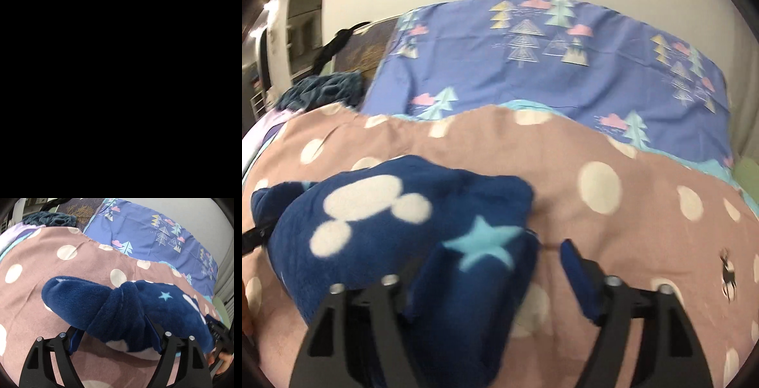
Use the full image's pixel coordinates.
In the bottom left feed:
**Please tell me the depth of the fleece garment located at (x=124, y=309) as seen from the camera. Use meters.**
approximately 0.092m

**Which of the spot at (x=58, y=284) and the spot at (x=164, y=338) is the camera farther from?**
the spot at (x=58, y=284)

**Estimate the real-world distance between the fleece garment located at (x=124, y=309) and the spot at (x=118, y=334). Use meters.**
approximately 0.027m

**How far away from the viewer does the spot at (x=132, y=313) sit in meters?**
approximately 0.095m

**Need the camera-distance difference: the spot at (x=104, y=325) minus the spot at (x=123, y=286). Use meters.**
approximately -0.024m

